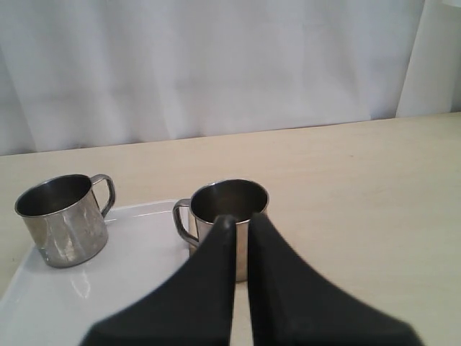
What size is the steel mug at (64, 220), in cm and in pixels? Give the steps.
Real size ≈ 11.2 cm
Opposite edges: (32, 237), (115, 196)
Size in pixels = √((115 - 32)² + (237 - 196)²) = 93 px
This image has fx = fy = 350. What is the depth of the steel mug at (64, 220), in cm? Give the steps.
Depth = focal length · real size / size in pixels = 350 · 11.2 / 93 = 42.2 cm
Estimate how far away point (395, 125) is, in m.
0.689
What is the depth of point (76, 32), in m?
0.607
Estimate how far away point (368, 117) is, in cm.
71.5
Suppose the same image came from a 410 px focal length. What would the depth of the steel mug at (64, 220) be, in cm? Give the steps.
Depth = focal length · real size / size in pixels = 410 · 11.2 / 93 = 49.4 cm
